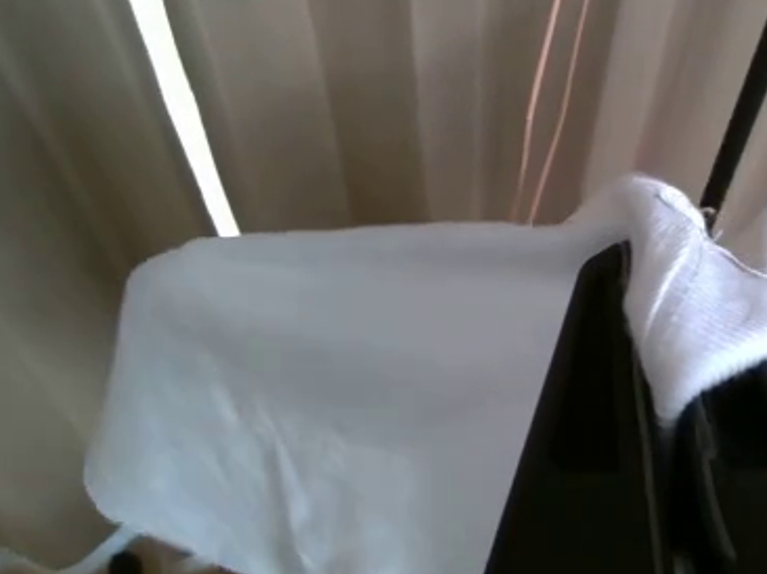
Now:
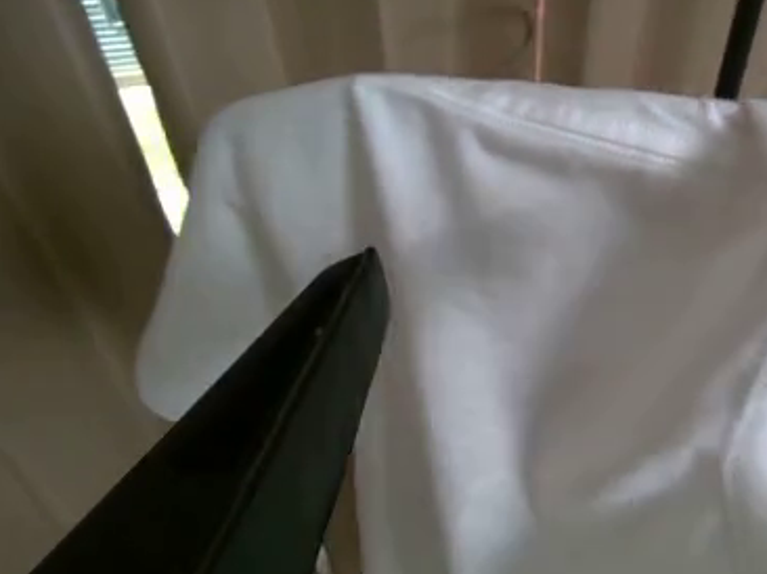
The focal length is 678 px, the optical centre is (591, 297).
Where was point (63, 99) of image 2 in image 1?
out of view
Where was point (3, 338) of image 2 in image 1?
[11, 238]
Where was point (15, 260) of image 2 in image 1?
[23, 161]
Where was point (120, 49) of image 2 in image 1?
out of view
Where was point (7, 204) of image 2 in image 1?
[13, 102]
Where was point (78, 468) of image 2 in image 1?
[87, 371]
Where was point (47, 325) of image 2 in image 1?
[56, 229]
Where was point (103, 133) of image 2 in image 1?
[110, 36]
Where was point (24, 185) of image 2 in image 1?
[30, 84]
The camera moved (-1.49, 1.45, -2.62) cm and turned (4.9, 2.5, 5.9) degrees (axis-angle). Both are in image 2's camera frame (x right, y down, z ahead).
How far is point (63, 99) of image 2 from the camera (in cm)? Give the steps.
In image 1: out of view, so can't triangulate
Depth ≈ 48.5 cm
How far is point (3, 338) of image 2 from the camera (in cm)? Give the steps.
In image 1: (11, 238)
Lens distortion: too large to triangulate
Depth ≈ 60.7 cm
